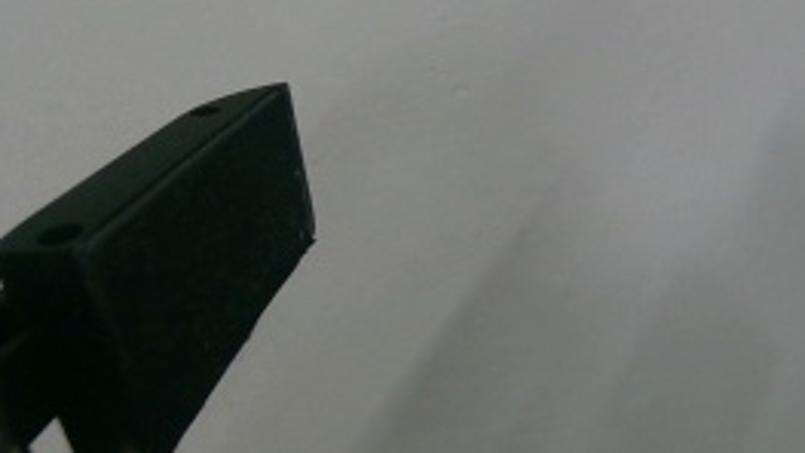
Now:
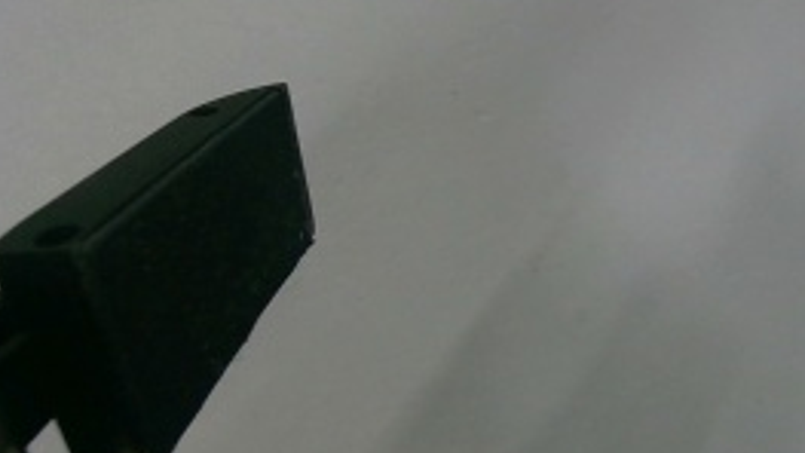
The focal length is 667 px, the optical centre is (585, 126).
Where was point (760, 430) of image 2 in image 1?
[761, 402]
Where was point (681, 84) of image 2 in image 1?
[672, 61]
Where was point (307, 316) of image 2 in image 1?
[305, 306]
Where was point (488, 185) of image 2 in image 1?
[481, 169]
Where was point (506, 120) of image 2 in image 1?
[498, 105]
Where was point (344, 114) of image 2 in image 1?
[336, 105]
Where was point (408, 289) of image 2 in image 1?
[405, 275]
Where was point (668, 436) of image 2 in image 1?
[668, 411]
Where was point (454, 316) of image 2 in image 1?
[451, 301]
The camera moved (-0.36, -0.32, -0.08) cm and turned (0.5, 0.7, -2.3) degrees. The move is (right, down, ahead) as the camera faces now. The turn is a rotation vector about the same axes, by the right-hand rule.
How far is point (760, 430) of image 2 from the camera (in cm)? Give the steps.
Match in image 1: (761, 402)
Lens distortion: small
Without the rotation = (761, 402) rotated by (-0.5, -0.7, 2.3) degrees = (742, 415)
Disparity in x = 742 − 760 = -18 px
Pixels from centre = 742 − 585 = 157 px
Depth = (focal length × move right − pixels from centre × move ahead) / disparity = (667 × (-0.36) − 157 × (-0.08)) / (-18) = (-240.12 − (-12.56)) / (-18) = -227.56 / (-18) = 12.6 cm
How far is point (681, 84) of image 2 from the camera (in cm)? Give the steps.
Match in image 1: (672, 61)
Lens distortion: small
Without the rotation = (672, 61) rotated by (-0.5, -0.7, 2.3) degrees = (666, 70)
Disparity in x = 666 − 681 = -15 px
Pixels from centre = 666 − 585 = 81 px
Depth = (focal length × move right − pixels from centre × move ahead) / disparity = (667 × (-0.36) − 81 × (-0.08)) / (-15) = (-240.12 − (-6.48)) / (-15) = -233.64 / (-15) = 15.6 cm
